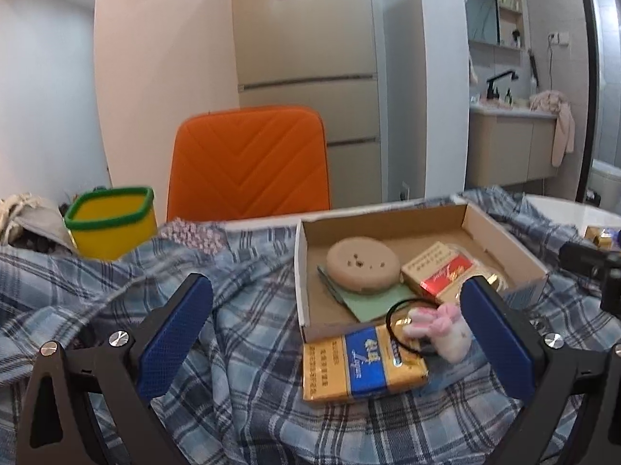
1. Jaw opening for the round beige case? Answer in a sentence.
The width across the round beige case works out to 7.9 cm.
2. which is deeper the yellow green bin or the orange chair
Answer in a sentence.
Of the yellow green bin and the orange chair, the more distant from the viewpoint is the orange chair.
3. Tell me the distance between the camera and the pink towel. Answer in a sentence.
The pink towel sits 134.1 cm from the camera.
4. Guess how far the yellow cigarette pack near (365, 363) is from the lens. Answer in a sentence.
The distance from the camera to the yellow cigarette pack near (365, 363) comes out to 17.9 cm.
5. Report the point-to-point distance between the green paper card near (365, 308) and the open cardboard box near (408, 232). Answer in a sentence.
The open cardboard box near (408, 232) lies at a distance from the green paper card near (365, 308) of about 15.6 cm.
